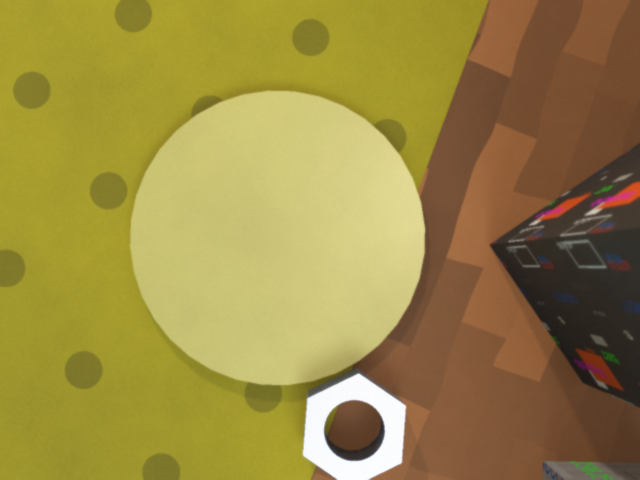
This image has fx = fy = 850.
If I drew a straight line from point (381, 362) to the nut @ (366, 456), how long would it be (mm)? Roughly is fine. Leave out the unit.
33
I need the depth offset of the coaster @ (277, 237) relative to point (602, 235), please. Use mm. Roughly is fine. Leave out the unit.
110
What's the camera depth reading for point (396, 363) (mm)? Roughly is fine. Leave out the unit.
294
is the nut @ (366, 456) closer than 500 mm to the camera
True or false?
True
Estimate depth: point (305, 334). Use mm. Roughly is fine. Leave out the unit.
290
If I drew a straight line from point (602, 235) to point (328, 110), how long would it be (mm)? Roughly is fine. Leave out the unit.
133
